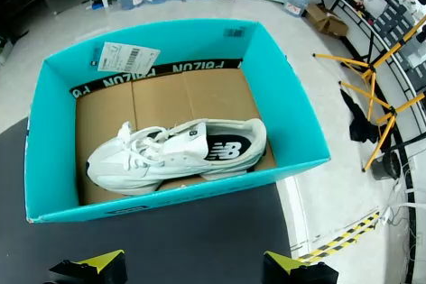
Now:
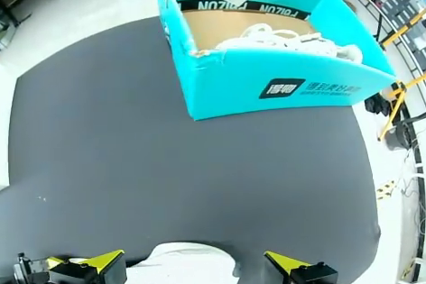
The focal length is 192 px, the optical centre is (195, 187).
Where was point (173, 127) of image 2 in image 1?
[70, 225]
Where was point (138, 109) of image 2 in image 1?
hidden
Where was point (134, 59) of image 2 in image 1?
hidden
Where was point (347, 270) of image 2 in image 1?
out of view
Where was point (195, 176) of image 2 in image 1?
hidden
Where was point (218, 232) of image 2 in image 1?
out of view
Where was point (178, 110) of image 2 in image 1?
hidden
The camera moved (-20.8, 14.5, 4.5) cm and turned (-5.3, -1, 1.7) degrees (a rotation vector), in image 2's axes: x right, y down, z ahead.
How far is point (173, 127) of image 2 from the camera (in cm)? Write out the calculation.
In image 1: (70, 225)
Lens distortion: too large to triangulate
Estimated depth: about 28.4 cm
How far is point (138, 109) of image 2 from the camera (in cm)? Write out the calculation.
In image 1: hidden, so can't triangulate
Estimated depth: about 28.4 cm
